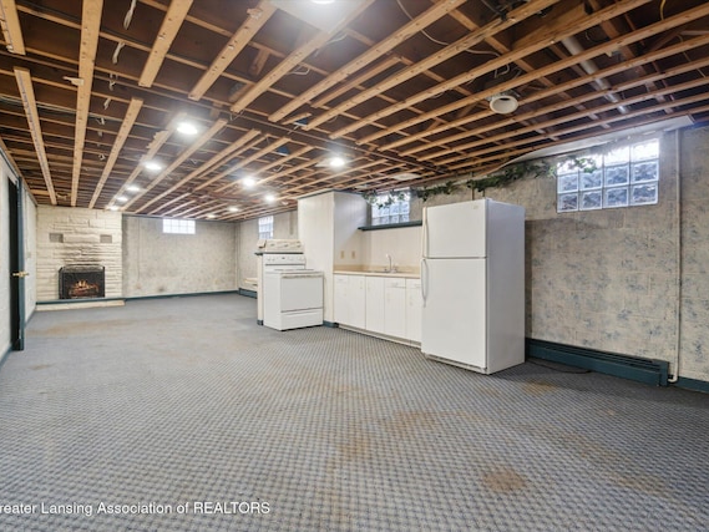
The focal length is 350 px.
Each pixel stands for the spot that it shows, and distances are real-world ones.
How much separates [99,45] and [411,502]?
3.30 meters

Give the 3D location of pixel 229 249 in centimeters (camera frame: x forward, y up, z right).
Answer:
(1153, 53, -411)

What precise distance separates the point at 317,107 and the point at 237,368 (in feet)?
9.01

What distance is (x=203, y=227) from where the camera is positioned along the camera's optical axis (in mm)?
11029

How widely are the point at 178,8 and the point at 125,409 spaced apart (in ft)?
9.06

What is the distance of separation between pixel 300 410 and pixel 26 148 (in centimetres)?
449

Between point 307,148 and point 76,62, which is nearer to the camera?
point 76,62

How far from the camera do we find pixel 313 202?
21.7 feet

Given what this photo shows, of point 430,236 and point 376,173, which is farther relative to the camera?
point 376,173

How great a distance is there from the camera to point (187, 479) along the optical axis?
1880mm

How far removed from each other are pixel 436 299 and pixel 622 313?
6.17 ft

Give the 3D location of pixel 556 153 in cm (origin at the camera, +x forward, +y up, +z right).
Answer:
(407, 127, 228)

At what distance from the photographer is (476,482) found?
190 cm

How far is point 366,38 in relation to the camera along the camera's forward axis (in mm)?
2078

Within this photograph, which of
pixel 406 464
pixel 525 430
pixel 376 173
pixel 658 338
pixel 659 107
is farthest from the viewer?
pixel 376 173

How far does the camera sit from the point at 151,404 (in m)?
2.83

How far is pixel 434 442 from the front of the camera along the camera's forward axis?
230 centimetres

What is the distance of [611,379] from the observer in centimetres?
363

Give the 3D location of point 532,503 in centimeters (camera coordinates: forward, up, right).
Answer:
(175, -116, 87)

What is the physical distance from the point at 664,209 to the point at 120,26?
466 centimetres

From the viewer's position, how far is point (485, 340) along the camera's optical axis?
368 centimetres

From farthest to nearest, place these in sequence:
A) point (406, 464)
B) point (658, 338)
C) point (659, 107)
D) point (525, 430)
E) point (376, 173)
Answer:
1. point (376, 173)
2. point (658, 338)
3. point (659, 107)
4. point (525, 430)
5. point (406, 464)

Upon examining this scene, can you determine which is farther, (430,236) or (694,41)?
(430,236)
